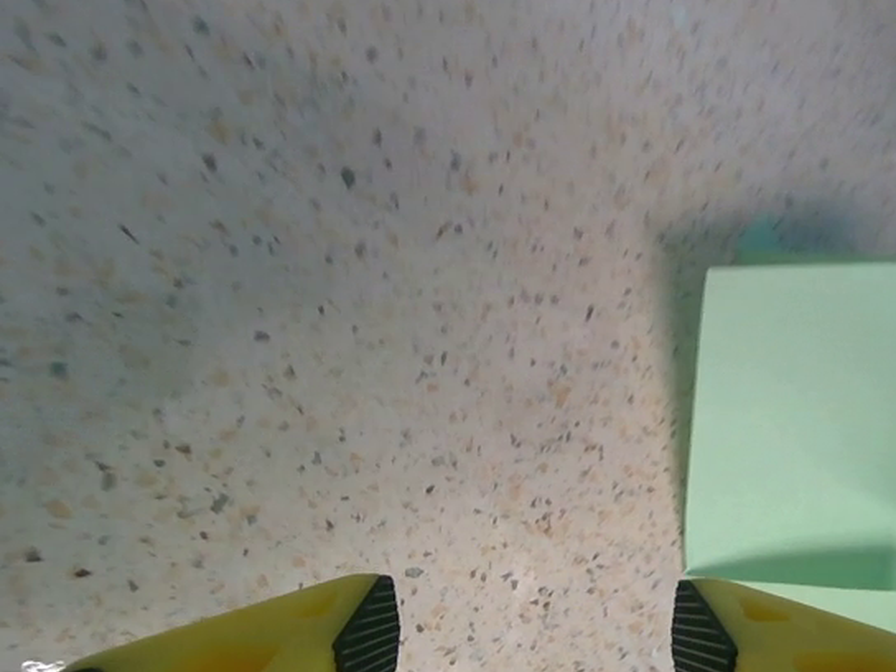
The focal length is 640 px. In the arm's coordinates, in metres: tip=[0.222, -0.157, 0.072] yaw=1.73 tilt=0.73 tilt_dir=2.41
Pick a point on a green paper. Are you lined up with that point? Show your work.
Green paper: pixel (840, 371)
Spot straight below the gripper: (375, 510)
Offset right in the image ≈ 0.131 m
Offset up in the image ≈ 0.031 m
Image right, in the arm's axes = (cos(yaw), sin(yaw)) = (cos(1.73), sin(1.73)) = (-0.159, 0.987)
Image up, in the arm's axes = (-sin(yaw), cos(yaw)) = (-0.987, -0.159)
Move = offset right * image right + offset up * image up = 0.131 * (-0.159, 0.987) + 0.031 * (-0.987, -0.159) = (-0.051, 0.124) m
Target = tip + move = (0.222, -0.157) + (-0.051, 0.124) = (0.171, -0.033) m
Length of the move = sqrt((-0.051)^2 + 0.124^2) = 0.134 m
Lined up (within 0.02 m)? 0.134 >= 0.02, so no
